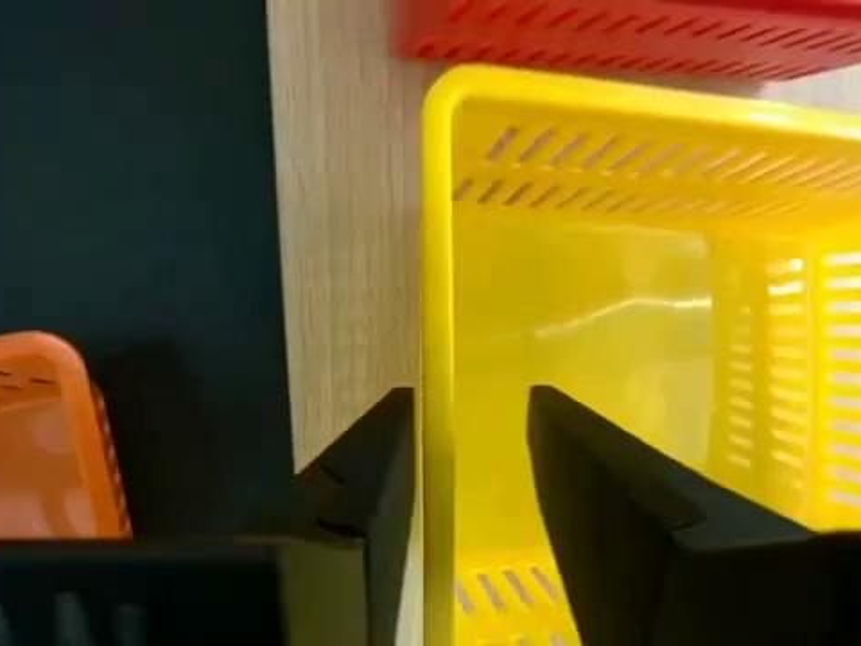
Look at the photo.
Query: What is the full left/right, up/down, forward/back move of the jaws toward the shelf board at (x=338, y=216) (cm)?
Result: Left by 3.4 cm, up by 2.9 cm, forward by 5.1 cm
